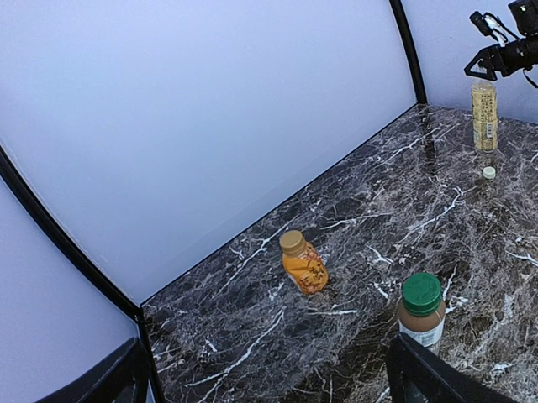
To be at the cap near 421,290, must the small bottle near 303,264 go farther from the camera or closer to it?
closer
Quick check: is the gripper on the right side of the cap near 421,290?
Nope.
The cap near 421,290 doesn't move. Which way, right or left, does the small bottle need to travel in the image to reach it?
right
